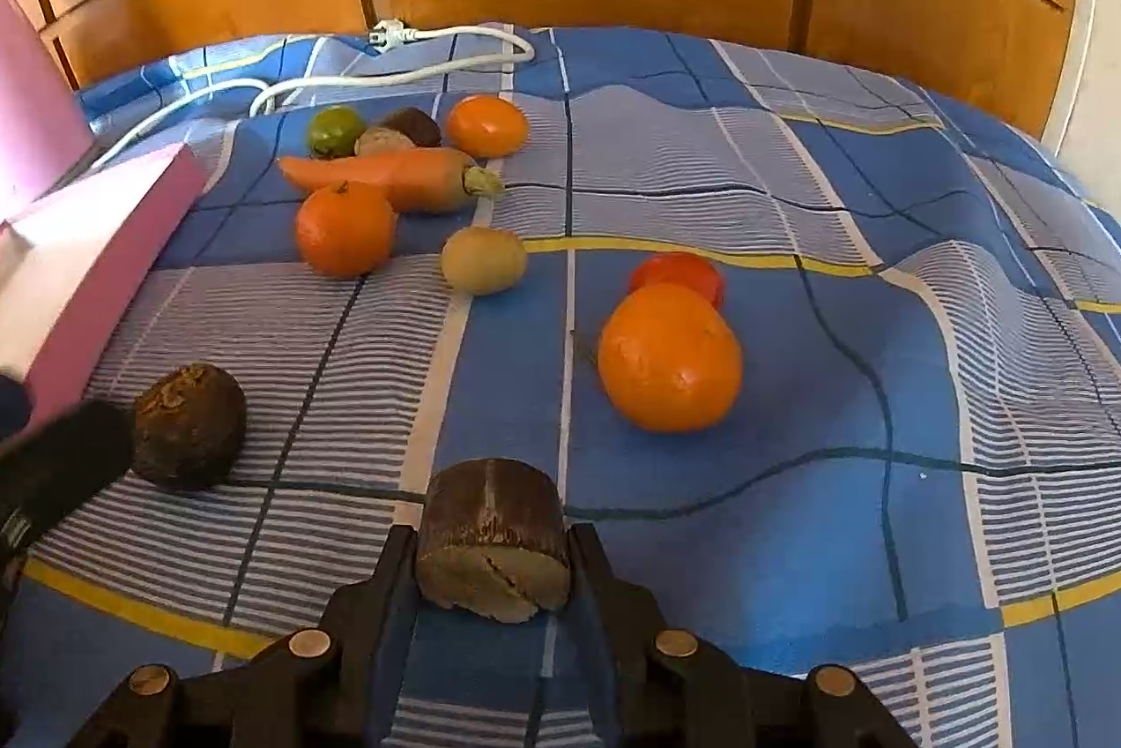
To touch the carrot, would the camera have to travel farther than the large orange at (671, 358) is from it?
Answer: yes
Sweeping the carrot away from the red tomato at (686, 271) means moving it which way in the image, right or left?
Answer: left
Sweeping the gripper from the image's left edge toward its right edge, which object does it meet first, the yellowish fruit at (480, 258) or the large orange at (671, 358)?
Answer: the yellowish fruit
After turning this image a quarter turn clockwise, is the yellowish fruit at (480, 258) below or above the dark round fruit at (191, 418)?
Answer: below
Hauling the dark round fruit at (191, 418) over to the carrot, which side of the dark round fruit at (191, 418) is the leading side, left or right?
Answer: right
